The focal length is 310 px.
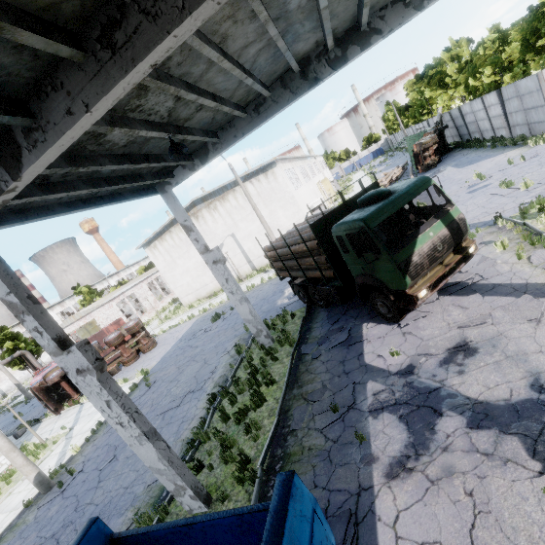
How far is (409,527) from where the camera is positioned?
4640 mm

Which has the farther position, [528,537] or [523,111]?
[523,111]

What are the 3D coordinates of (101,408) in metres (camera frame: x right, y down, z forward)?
(-3.63, 2.91, 6.71)

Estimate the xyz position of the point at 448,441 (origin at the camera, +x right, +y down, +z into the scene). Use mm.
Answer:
(3240, 3120, 5506)

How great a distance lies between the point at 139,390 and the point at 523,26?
116ft

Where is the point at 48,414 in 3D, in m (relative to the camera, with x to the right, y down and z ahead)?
(-16.82, 10.70, 23.79)

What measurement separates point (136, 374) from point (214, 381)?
9.24m

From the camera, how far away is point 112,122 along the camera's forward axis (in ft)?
20.4

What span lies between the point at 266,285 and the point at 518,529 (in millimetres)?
20727

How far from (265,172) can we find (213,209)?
6.06 m

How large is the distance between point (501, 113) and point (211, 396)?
28.4 metres

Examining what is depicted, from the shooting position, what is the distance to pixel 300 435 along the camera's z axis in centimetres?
773

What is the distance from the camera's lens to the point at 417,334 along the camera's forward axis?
8.75m

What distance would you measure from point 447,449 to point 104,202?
10.7 m

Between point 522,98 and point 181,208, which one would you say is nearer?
point 181,208

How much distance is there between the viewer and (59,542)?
927cm

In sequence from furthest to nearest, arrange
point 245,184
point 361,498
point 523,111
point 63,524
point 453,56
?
point 453,56 → point 245,184 → point 523,111 → point 63,524 → point 361,498

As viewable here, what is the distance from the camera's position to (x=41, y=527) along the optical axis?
10569 millimetres

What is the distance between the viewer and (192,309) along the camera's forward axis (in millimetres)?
32055

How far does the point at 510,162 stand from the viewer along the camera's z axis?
1771 centimetres

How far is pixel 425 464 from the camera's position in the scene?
536 centimetres

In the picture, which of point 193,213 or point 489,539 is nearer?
point 489,539

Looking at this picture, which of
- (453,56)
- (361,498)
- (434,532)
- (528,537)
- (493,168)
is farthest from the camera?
(453,56)
